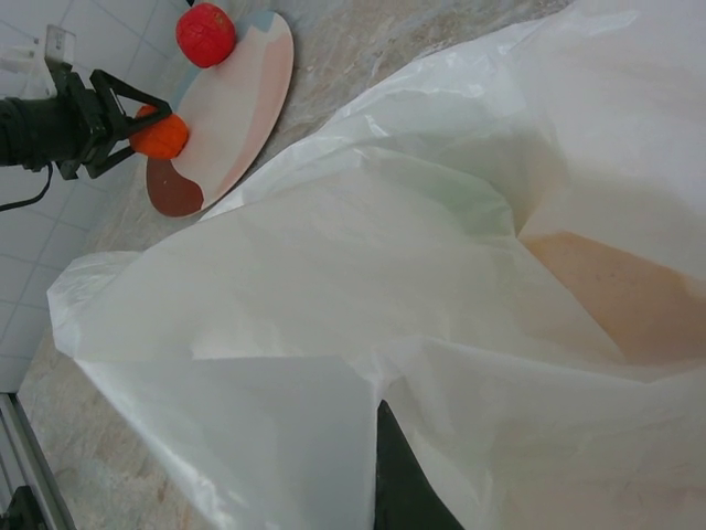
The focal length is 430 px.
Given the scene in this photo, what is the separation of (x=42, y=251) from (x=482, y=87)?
673 mm

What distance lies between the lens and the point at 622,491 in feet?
0.581

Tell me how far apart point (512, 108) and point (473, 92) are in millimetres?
22

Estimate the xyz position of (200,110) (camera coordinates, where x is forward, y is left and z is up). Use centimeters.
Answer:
(51.0, 18.6, 18.4)

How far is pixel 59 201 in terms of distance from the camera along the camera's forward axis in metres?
0.631

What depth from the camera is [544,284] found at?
219 mm

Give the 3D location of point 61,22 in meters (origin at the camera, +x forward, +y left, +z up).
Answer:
(0.588, 0.407, 0.334)

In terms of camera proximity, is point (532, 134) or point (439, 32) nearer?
point (532, 134)

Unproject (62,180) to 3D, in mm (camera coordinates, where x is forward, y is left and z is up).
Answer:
(627, 433, 125)

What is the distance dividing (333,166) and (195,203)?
252 millimetres

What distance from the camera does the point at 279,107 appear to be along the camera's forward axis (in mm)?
403

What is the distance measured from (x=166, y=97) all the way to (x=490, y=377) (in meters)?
0.592

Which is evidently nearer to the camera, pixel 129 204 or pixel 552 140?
pixel 552 140

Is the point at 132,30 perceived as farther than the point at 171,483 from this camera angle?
Yes

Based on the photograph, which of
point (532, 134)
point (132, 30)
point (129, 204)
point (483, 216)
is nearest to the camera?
point (532, 134)

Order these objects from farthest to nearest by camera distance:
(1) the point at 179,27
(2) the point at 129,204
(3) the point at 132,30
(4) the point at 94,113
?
1. (3) the point at 132,30
2. (2) the point at 129,204
3. (1) the point at 179,27
4. (4) the point at 94,113

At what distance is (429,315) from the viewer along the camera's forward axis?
0.215m

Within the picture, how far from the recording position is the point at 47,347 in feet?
1.931

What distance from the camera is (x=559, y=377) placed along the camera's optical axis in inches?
7.45

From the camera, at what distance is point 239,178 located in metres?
0.414

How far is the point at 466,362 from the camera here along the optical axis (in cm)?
19.2

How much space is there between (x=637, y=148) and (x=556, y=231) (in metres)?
0.053

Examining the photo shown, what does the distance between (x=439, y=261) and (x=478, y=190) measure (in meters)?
0.050
